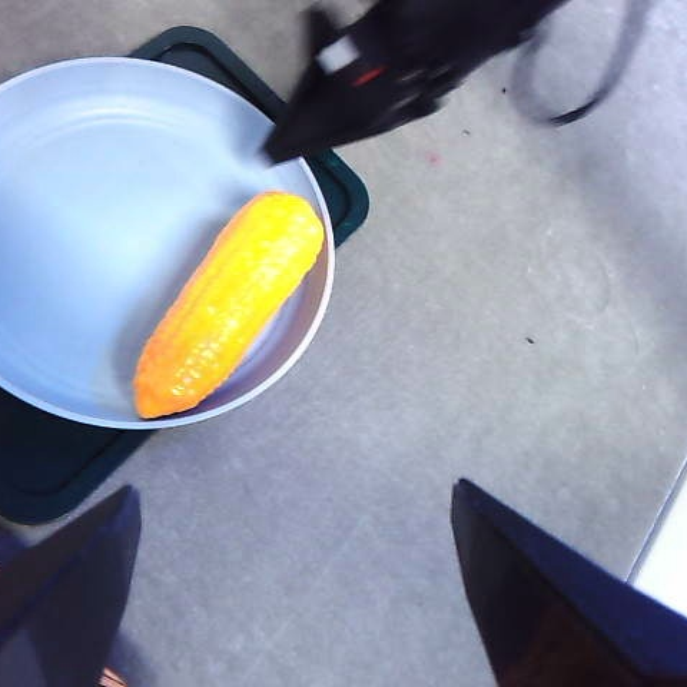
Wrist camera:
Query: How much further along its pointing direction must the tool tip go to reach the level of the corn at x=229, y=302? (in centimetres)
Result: Approximately 19.2 centimetres.
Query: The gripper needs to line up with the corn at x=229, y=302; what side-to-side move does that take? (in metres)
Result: Close to 0.034 metres left.
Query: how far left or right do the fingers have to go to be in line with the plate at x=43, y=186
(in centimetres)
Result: From here, 13.6 centimetres left.
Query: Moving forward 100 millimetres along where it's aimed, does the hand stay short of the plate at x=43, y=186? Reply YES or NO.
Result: YES.
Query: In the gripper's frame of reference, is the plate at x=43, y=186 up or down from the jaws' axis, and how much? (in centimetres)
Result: It's 2.8 centimetres up in the gripper's frame.
